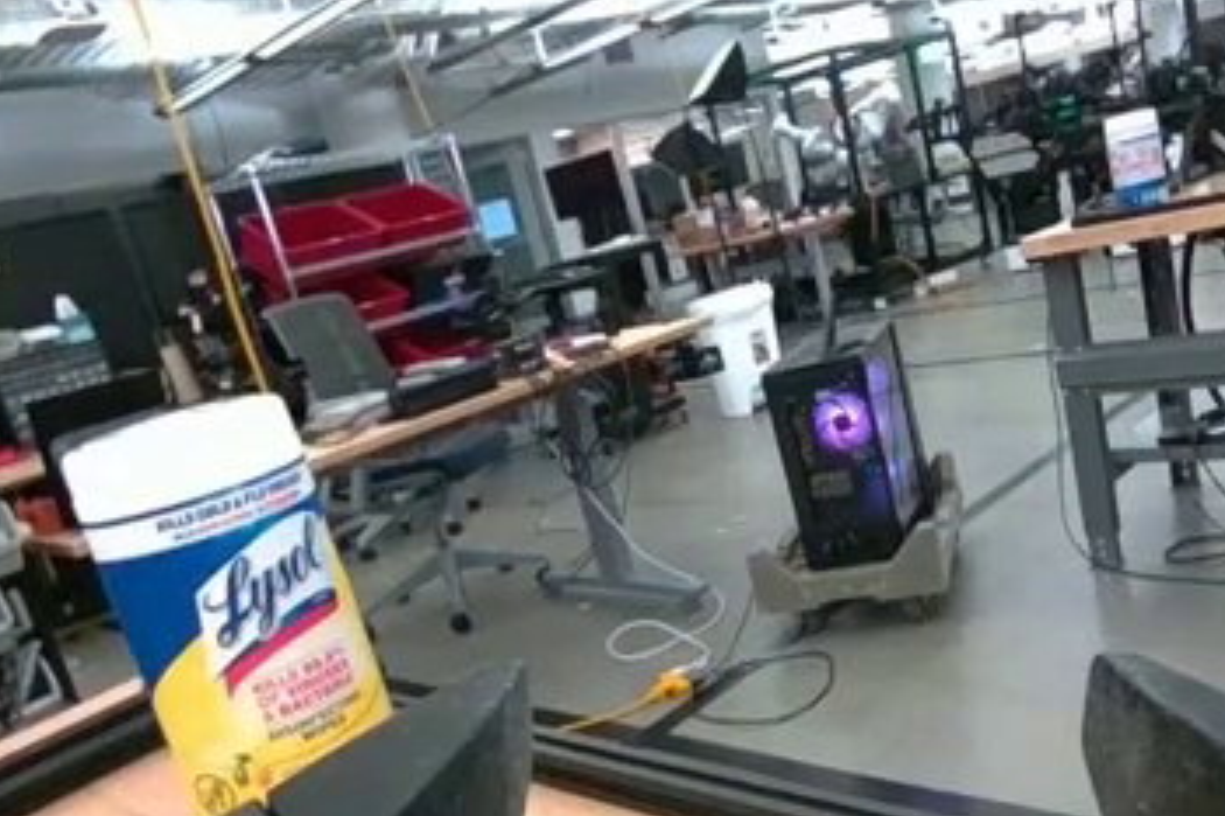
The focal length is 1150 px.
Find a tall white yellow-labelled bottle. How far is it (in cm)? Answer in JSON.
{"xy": [194, 495], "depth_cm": 50.3}
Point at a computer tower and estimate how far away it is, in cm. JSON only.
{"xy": [841, 408], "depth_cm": 250.7}
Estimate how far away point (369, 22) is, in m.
4.708
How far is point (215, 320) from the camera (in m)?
4.179
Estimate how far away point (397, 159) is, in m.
4.787
